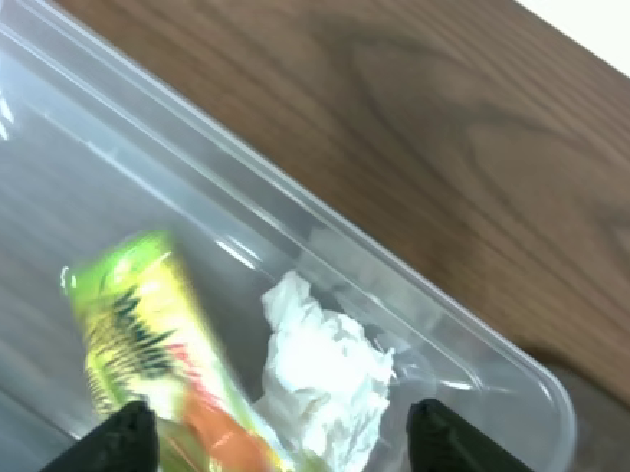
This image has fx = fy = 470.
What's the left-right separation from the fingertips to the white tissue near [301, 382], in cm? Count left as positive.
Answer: -1.0
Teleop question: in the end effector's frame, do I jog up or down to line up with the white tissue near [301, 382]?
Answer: down
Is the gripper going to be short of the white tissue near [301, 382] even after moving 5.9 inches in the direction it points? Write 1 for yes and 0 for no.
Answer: 0
